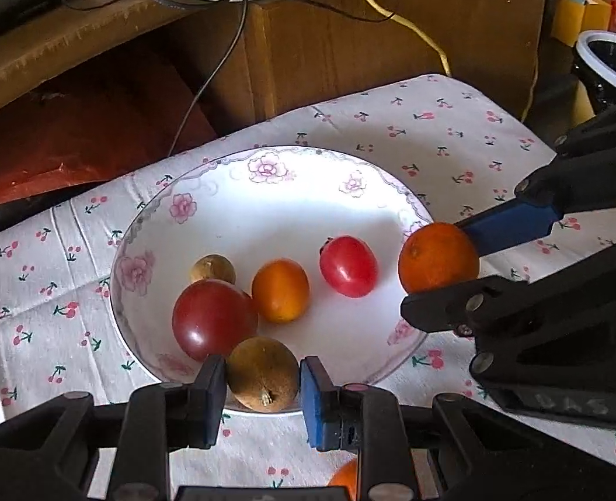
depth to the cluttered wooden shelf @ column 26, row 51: 196 mm
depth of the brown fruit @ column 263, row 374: 147 mm
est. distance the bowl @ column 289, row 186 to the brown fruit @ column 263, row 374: 168 mm
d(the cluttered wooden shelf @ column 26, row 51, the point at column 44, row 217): 135 mm
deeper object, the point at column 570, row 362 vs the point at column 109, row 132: the point at column 109, row 132
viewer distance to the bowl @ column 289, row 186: 291 mm
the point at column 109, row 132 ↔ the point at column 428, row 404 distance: 315 mm
